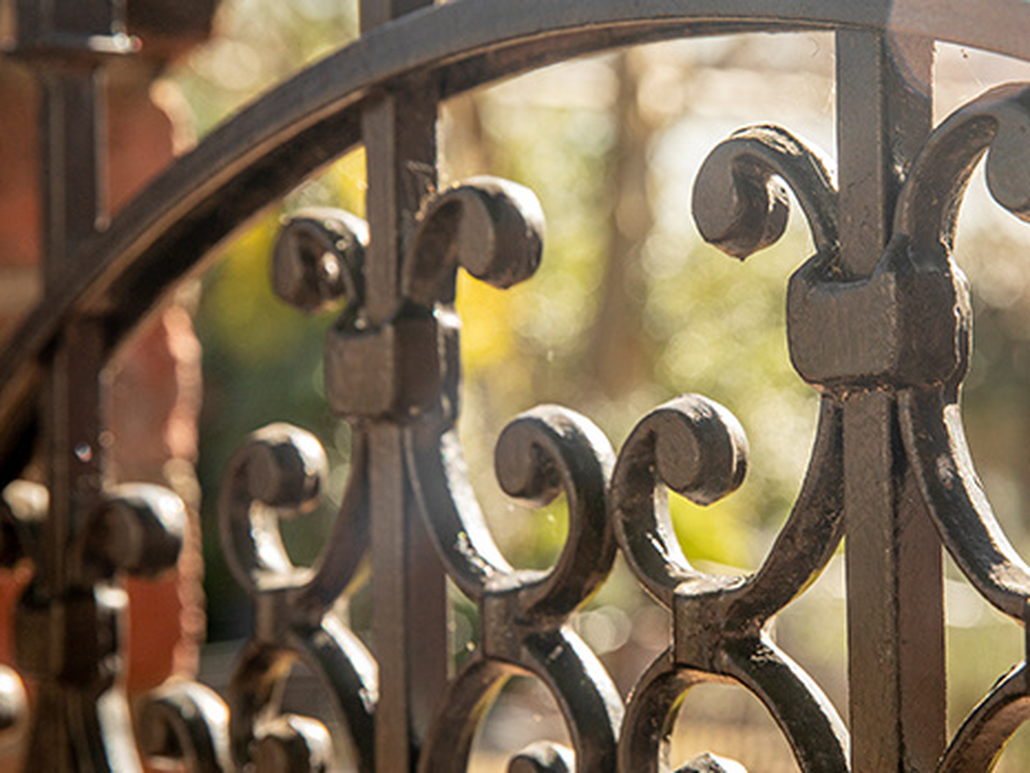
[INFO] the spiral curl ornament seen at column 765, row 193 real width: 3.2 cm
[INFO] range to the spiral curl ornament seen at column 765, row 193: 54.2 cm
